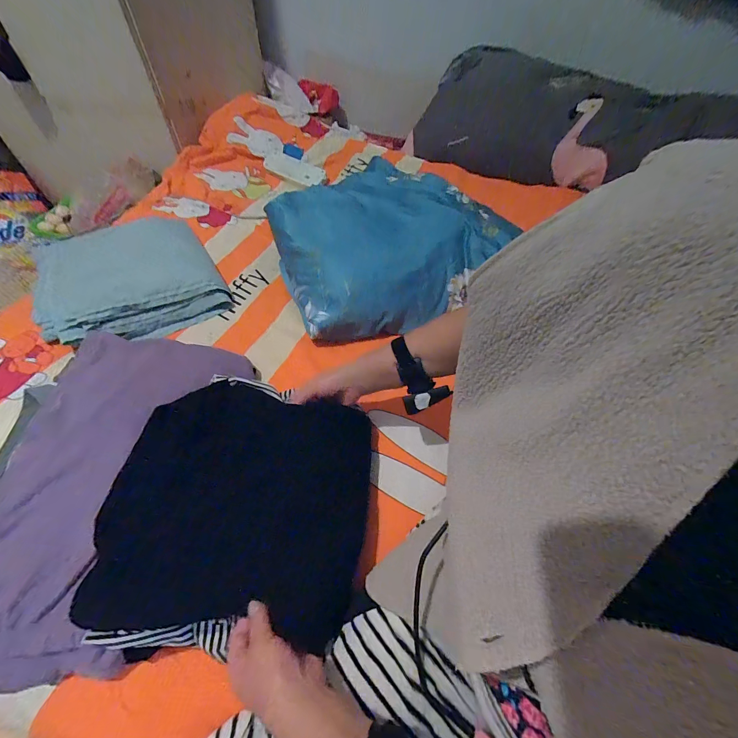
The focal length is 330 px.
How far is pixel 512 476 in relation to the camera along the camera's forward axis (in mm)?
217

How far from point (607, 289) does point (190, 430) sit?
0.532 m

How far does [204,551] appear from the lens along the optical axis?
43.6 cm

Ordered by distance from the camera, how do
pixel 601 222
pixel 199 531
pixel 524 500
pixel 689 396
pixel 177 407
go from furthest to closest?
pixel 177 407, pixel 199 531, pixel 524 500, pixel 601 222, pixel 689 396

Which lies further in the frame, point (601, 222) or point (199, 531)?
point (199, 531)

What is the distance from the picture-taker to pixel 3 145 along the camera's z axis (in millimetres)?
1307

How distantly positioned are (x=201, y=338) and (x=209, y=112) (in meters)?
0.841

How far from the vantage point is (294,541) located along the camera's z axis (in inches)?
18.49

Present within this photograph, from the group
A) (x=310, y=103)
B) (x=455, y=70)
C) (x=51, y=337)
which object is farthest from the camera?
(x=310, y=103)

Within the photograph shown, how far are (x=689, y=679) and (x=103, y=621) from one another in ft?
1.635

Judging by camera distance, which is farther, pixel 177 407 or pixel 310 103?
pixel 310 103

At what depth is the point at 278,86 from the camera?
50.74 inches

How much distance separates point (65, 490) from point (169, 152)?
112.1 cm

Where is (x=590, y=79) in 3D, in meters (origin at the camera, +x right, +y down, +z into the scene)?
(0.676, -0.885, 1.013)

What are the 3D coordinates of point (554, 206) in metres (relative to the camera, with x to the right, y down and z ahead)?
(0.639, -0.559, 1.142)

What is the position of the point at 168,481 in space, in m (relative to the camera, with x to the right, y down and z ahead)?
(-0.282, 0.158, 0.466)

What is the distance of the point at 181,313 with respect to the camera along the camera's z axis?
0.686 metres

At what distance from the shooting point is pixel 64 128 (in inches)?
44.26

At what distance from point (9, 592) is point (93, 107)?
128.2cm

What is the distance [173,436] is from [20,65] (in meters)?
1.387

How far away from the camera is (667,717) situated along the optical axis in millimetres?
144

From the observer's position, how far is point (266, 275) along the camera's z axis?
81.2 centimetres

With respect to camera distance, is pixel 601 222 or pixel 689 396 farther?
pixel 601 222
